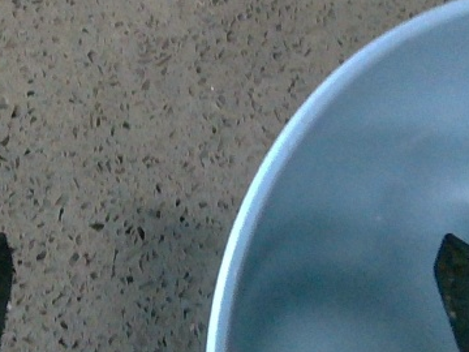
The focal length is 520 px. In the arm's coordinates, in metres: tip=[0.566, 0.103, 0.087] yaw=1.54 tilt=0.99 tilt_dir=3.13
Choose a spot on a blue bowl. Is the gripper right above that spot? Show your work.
Blue bowl: pixel (450, 129)
Where the gripper would land: (215, 252)
Offset right in the picture ~ 0.053 m
Offset up in the picture ~ 0.029 m
Picture right, in the arm's axes = (cos(yaw), sin(yaw)) = (cos(1.54), sin(1.54)) = (0.031, 1.000)
Picture up, in the arm's axes = (-sin(yaw), cos(yaw)) = (-1.000, 0.031)
Move = offset right * picture right + offset up * picture up = 0.053 * (0.031, 1.000) + 0.029 * (-1.000, 0.031) = (-0.027, 0.054) m
Goal = tip + move = (0.566, 0.103) + (-0.027, 0.054) = (0.539, 0.157) m
Length of the move = sqrt((-0.027)**2 + 0.054**2) = 0.060 m
Lined up (within 0.02 m)? 0.060 >= 0.02, so no
